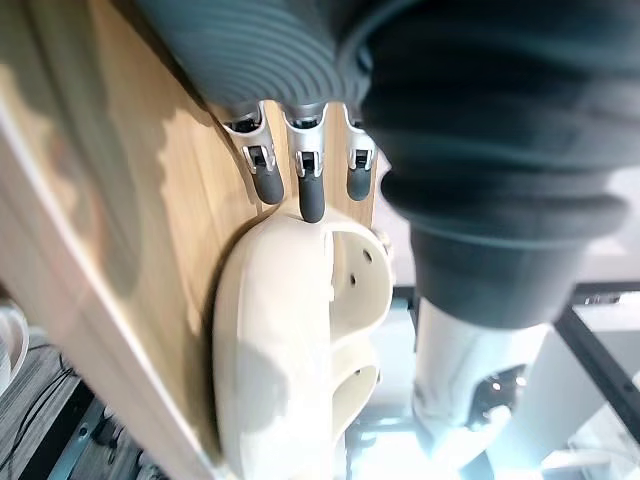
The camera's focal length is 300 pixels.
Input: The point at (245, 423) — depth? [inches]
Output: I'd estimate 3.3 in.
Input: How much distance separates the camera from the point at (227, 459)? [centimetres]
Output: 9.0 cm.
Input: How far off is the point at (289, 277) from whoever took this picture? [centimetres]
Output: I'd say 10.0 cm.
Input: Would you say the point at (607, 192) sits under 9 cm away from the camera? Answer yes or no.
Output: yes
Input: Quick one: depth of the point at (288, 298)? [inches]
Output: It's roughly 3.9 in from the lens.
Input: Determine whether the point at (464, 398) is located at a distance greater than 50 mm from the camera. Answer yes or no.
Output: yes
